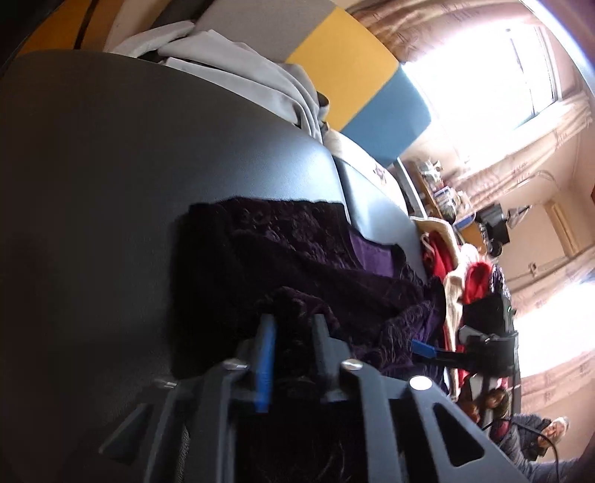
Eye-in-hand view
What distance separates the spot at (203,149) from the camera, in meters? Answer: 0.211
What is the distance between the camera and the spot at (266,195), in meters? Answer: 0.244
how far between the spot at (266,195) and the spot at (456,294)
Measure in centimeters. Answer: 53.1
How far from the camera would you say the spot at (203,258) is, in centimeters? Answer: 15.7
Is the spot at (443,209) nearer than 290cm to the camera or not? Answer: Yes
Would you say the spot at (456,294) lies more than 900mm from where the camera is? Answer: No
